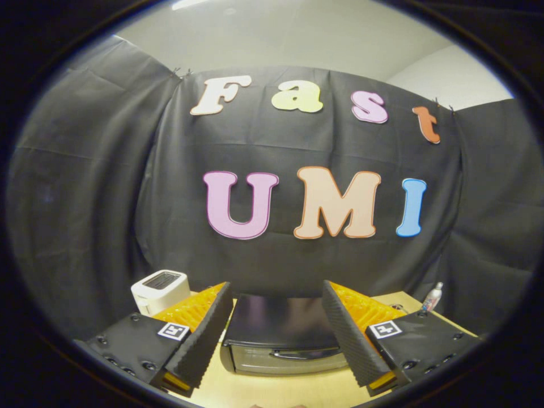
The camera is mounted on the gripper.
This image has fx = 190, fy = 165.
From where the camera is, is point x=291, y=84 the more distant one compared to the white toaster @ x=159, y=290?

yep

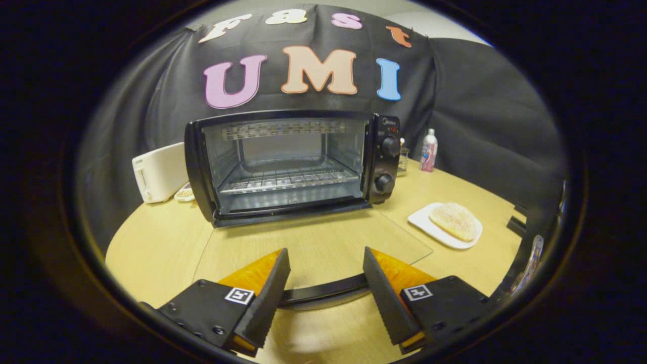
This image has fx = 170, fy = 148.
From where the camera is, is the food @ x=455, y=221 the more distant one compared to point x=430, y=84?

nope

